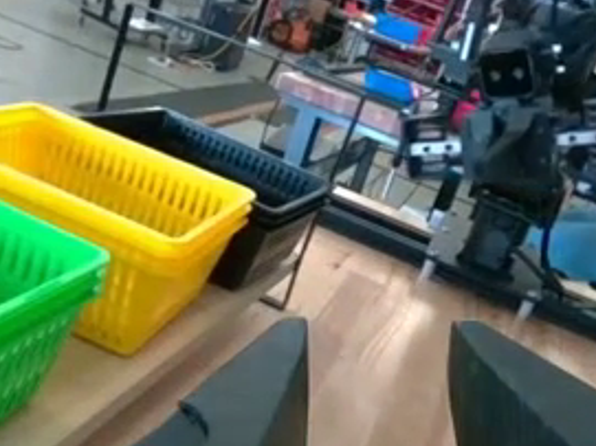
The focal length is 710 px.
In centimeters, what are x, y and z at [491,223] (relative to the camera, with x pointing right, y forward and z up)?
(20.3, 73.9, 0.0)

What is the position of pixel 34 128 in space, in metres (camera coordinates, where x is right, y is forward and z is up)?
(-0.159, 0.435, 0.057)

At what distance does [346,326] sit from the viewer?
56.3 centimetres

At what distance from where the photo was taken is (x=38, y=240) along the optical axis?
0.287 metres

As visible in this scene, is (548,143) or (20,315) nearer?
(20,315)

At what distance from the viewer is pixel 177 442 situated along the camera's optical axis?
6.7 cm

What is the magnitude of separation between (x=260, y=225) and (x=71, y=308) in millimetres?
191

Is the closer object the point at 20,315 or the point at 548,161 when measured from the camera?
the point at 20,315

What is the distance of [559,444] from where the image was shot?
0.068 meters

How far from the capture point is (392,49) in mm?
2042

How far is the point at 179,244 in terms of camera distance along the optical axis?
319 millimetres

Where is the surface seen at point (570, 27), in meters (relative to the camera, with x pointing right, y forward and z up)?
(0.215, 0.552, 0.154)

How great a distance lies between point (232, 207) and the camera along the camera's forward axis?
0.391 meters

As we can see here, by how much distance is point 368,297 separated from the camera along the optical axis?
0.632 meters

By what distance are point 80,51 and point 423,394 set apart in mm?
4399

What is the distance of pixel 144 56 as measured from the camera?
4360 millimetres

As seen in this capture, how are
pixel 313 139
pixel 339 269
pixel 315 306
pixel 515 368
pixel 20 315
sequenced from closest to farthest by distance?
1. pixel 515 368
2. pixel 20 315
3. pixel 315 306
4. pixel 339 269
5. pixel 313 139

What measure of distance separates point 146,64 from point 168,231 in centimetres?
394.7

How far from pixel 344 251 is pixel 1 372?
1.639 feet

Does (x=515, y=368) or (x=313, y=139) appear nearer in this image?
(x=515, y=368)

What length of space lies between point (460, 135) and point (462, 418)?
22.59 inches

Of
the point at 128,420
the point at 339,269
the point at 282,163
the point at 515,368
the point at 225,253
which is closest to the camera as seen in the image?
the point at 515,368

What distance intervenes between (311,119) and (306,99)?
53mm
